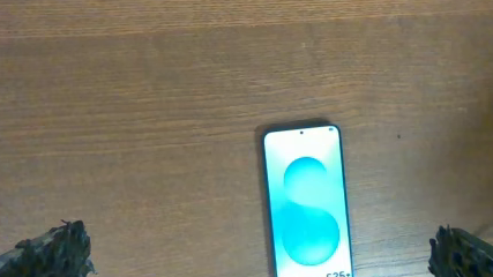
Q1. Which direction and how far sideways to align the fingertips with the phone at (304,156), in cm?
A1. Right 3.5 centimetres

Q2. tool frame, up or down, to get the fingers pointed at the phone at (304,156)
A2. Down

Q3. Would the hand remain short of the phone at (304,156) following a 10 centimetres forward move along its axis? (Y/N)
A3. Y

